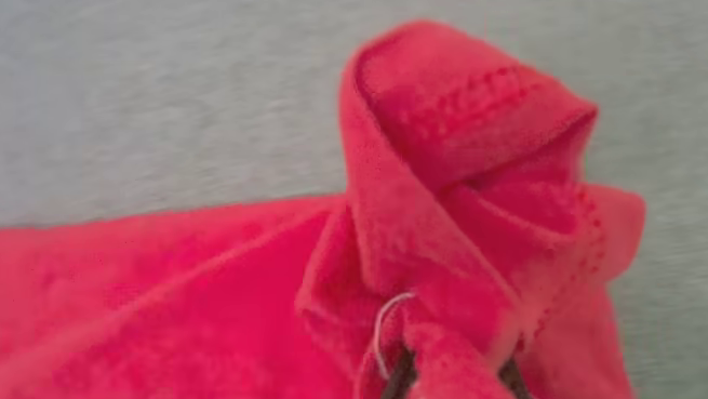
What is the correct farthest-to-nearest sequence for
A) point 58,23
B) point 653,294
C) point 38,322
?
point 58,23
point 38,322
point 653,294

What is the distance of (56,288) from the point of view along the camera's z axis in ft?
0.595

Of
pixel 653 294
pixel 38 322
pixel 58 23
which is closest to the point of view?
pixel 653 294

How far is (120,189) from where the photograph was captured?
0.663ft

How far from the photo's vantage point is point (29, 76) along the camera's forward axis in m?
0.230

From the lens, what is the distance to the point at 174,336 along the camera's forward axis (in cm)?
16.3

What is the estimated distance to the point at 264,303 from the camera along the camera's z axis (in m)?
0.157

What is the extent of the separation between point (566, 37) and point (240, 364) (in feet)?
0.466

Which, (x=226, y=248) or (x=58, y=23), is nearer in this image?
(x=226, y=248)

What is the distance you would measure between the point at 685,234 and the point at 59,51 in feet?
0.762

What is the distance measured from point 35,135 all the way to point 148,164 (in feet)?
0.169

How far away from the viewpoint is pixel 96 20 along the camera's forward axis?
8.99 inches

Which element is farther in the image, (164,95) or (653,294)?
(164,95)

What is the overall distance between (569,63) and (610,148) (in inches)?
1.24

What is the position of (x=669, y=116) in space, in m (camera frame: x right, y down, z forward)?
(0.095, -0.026, 0.153)

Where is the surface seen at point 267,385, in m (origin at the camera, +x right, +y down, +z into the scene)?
(-0.024, 0.052, 0.152)

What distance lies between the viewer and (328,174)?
0.179 m

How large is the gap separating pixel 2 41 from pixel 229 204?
128 millimetres

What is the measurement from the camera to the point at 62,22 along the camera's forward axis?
234 mm

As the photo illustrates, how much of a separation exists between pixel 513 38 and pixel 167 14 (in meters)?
0.128

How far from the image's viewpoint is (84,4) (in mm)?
233

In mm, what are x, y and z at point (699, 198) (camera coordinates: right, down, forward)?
(101, -1, 144)
